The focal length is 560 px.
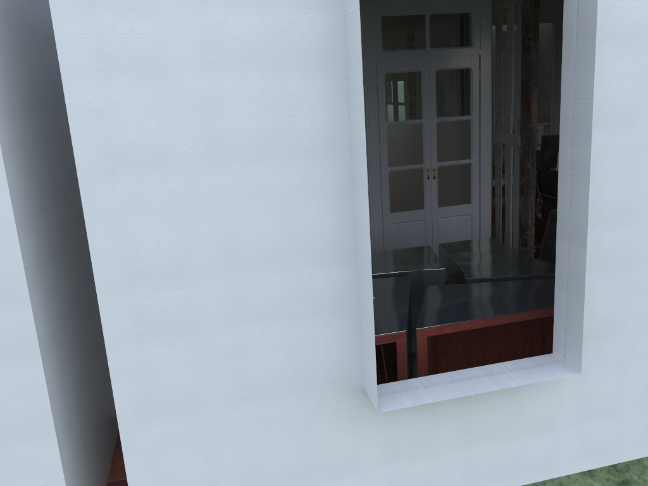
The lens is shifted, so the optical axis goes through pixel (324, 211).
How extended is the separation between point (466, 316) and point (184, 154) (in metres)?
1.92

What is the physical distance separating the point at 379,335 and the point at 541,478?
107 centimetres

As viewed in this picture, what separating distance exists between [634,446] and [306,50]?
2622mm

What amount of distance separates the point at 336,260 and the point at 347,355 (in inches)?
17.2

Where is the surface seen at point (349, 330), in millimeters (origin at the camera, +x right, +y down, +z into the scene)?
(111, 512, 2423)

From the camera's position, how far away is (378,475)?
8.56 feet

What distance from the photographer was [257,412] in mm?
2406

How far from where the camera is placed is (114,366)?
7.30 feet

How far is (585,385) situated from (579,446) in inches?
13.5

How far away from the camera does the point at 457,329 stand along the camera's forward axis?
10.4ft

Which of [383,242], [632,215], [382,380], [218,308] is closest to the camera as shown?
[218,308]

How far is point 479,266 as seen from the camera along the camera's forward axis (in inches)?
158

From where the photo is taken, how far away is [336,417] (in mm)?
2498

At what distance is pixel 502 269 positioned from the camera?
3.94 metres

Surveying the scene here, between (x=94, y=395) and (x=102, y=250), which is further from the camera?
(x=94, y=395)

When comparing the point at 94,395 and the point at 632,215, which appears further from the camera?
the point at 94,395

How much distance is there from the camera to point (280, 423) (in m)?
2.44

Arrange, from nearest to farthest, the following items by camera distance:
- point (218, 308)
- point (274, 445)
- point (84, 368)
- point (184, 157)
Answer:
point (184, 157), point (218, 308), point (274, 445), point (84, 368)

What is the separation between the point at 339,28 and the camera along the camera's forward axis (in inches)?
84.6

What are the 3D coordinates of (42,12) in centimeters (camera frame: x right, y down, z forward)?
(-139, -98, 277)

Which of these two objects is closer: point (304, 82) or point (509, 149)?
point (304, 82)

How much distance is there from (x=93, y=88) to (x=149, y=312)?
0.87 metres

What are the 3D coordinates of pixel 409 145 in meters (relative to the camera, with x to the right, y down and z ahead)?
(0.82, -0.63, 5.37)
